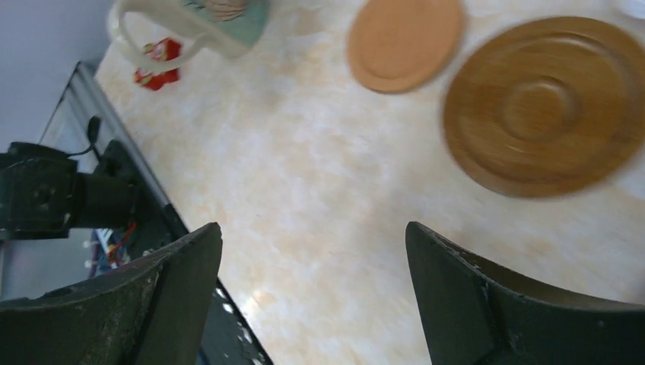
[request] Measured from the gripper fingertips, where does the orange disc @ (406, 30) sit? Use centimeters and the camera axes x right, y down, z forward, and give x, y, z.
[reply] [6.7, -13.6, 9.6]
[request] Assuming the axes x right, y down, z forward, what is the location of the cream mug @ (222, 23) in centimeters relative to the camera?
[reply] [-9.1, -14.6, 29.5]
